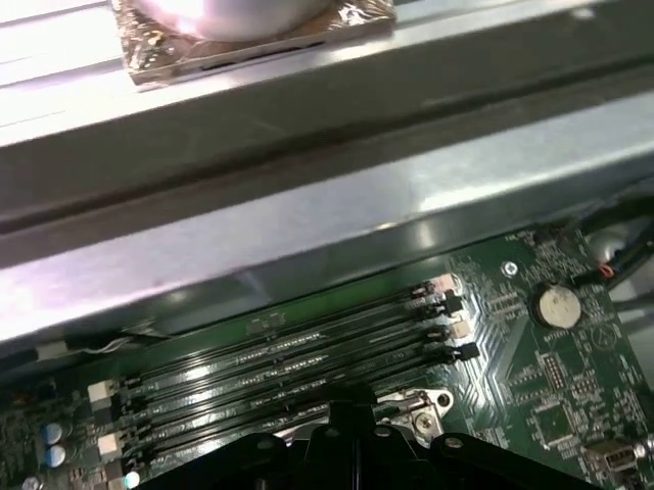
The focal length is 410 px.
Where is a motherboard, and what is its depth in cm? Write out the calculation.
Location: (486, 326)
Endpoints: (99, 360), (634, 359)
Size in pixels = √((634 - 99)² + (360 - 359)²) = 535 px
Real size ≈ 25.0 cm
Depth = focal length × real size / size in pixels = 410 × 25.0 / 535 = 19.2 cm
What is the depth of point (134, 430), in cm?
16.6
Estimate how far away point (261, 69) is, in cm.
23.8
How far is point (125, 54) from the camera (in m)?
0.227
